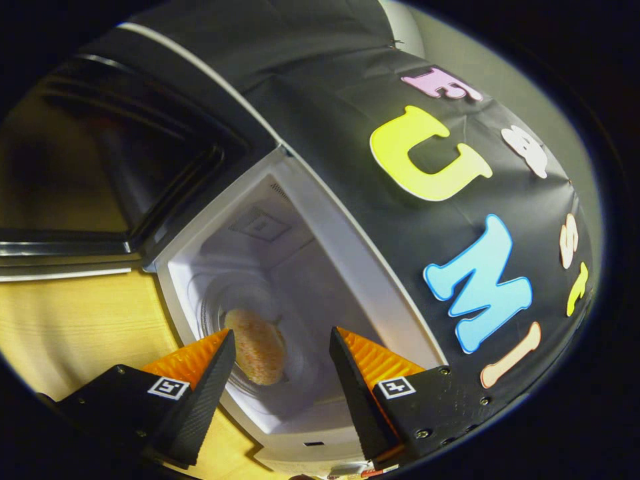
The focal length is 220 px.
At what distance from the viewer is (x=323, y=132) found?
585 mm

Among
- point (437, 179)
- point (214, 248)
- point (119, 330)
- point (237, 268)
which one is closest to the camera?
point (119, 330)

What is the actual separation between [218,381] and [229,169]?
187mm

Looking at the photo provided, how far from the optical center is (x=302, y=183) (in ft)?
0.575

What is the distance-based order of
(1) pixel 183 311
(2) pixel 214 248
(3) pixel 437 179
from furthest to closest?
(3) pixel 437 179 > (2) pixel 214 248 > (1) pixel 183 311

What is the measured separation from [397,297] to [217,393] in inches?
5.01

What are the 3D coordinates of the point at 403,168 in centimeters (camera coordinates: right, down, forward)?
(22.8, -21.3, 51.0)

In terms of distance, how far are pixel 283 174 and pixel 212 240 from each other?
5.47 inches

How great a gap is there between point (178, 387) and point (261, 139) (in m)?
0.196

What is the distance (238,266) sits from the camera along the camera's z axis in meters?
0.328

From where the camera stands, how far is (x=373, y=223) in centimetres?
52.4

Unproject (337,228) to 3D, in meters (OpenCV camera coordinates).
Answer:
(0.013, -0.010, 0.157)

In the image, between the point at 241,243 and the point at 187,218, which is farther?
the point at 241,243

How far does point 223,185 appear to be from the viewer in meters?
0.185

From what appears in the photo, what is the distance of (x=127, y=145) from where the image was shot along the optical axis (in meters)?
0.080

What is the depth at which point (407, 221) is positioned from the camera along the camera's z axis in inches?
19.83

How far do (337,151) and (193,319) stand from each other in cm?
58.2

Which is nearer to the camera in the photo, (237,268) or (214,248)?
(214,248)

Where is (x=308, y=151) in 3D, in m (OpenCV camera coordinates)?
(-0.026, -0.305, 0.592)

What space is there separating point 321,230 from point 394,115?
0.633 meters

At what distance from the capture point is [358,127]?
0.565 meters

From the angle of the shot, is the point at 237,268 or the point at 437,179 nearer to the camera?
the point at 237,268

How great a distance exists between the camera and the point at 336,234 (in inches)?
6.19
